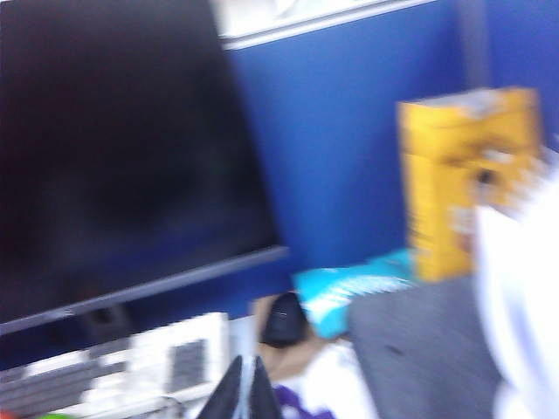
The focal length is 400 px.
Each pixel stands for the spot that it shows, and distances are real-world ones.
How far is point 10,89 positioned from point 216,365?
42.1 centimetres

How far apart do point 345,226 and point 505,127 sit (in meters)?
0.277

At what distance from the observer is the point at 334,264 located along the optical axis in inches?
27.08

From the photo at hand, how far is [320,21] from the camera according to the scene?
1.814ft

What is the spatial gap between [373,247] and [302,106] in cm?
26.8

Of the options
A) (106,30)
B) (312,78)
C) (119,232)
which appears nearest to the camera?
(106,30)

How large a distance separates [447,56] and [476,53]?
0.041 m

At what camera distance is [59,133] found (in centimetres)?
43.9

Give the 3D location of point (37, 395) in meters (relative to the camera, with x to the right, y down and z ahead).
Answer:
(-0.363, 0.275, 0.582)

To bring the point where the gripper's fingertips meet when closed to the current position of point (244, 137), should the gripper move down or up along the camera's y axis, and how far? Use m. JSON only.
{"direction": "up", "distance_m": 0.121}

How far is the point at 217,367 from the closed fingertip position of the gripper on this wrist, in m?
0.506

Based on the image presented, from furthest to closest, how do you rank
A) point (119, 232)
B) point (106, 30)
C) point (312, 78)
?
point (312, 78), point (119, 232), point (106, 30)

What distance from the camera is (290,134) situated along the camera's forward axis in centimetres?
60.0

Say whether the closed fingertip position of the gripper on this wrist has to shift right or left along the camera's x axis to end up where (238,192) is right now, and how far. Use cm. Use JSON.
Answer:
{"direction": "left", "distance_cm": 4.8}

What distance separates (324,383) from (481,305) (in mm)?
211

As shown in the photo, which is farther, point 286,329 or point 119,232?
point 286,329

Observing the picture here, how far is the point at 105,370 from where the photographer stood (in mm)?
598

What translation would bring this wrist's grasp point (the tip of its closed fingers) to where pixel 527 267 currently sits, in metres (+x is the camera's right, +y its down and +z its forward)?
(0.157, -0.001, 0.148)

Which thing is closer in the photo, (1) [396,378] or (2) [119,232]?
(1) [396,378]

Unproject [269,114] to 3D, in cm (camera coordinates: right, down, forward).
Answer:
(-2.2, -13.8, 58.5)

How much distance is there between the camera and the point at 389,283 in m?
0.609

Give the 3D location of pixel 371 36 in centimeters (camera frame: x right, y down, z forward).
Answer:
(12.3, -24.4, 56.6)

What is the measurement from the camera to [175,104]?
0.446 m

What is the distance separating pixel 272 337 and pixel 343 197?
244 millimetres

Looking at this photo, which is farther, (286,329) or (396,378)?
(286,329)

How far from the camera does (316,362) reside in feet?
1.609

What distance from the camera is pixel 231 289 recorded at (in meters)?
0.683
